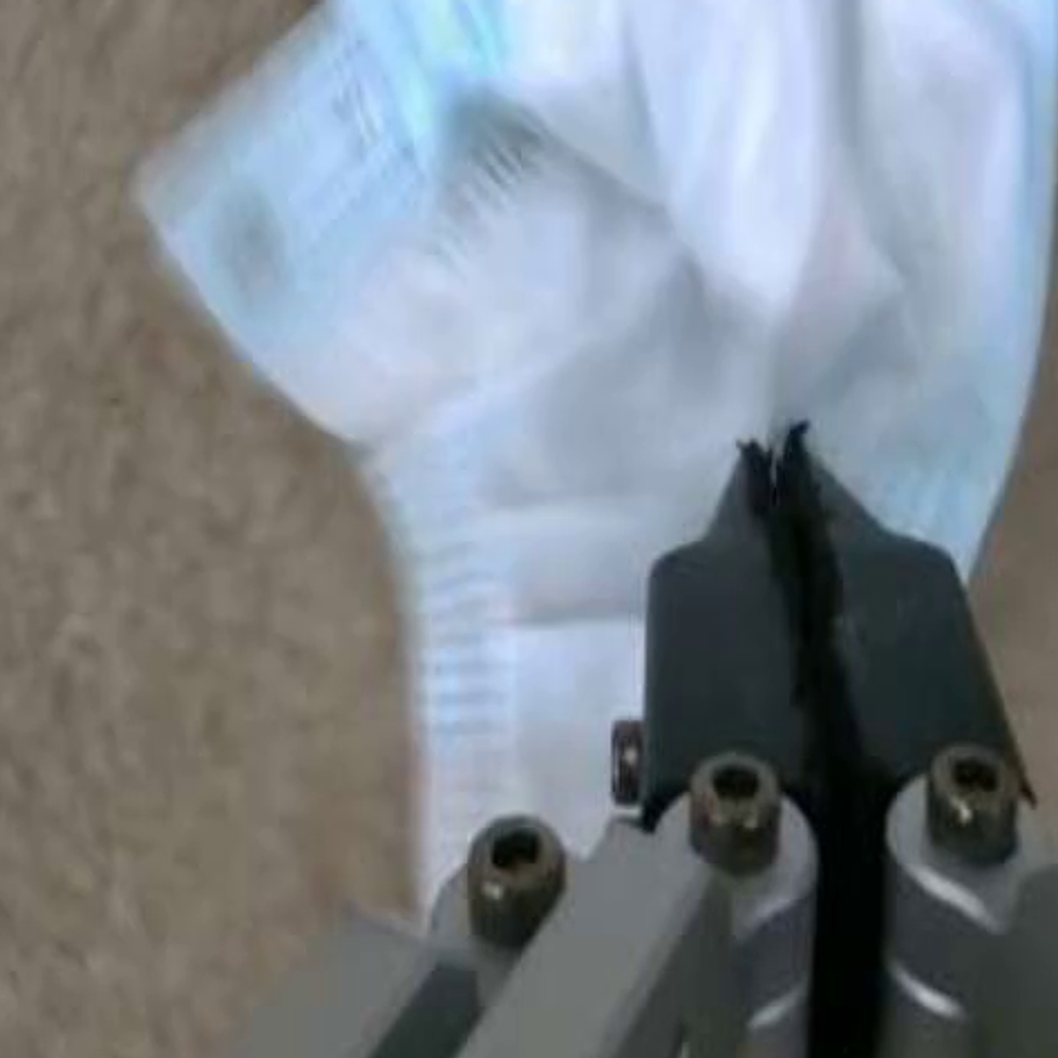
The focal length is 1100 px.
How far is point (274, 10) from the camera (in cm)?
14.1
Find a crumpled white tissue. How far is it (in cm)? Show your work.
Position in the image: (660, 166)
Edge pixels: (204, 308), (1043, 308)
Size in the image = 1043 - 204 = 839 px
Actual size ≈ 10.6 cm
Distance from the camera = focal length × actual size / size in the image = 1100 × 10.6 / 839 = 13.9 cm
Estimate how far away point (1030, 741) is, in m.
0.14
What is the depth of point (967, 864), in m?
0.09
